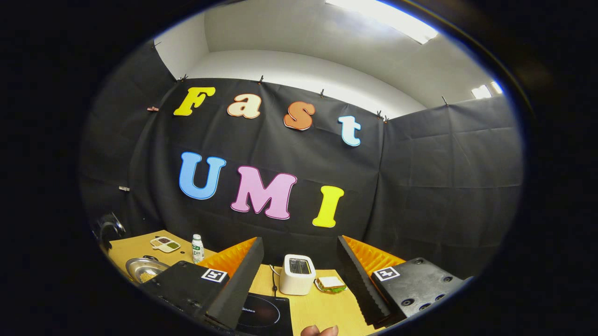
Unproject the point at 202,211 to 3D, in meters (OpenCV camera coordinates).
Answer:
(-0.639, 0.299, 0.803)

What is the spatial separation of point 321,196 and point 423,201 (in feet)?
2.309

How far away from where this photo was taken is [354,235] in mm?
957

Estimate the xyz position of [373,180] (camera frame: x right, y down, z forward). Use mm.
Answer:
(571, 77, 1058)

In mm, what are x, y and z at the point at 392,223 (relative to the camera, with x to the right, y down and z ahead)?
(644, 410, 848)

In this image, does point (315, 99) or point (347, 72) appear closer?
point (315, 99)

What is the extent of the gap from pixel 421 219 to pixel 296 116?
119.3cm

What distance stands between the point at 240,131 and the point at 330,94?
931mm

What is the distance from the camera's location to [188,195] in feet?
2.572

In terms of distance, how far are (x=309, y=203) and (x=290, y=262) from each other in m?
0.470

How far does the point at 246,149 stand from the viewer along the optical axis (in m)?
0.936

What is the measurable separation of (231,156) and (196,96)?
68.4 centimetres

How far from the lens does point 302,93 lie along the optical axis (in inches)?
43.52

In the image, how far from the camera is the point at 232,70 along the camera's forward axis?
1.067 meters

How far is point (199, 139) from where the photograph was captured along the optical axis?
849 millimetres

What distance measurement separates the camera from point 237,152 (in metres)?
0.918

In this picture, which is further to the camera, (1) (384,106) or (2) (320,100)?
(1) (384,106)

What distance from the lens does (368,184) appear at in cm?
104.2

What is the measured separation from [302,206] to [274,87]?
1.087 metres

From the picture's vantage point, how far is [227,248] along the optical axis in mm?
790

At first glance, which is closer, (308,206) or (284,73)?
(308,206)
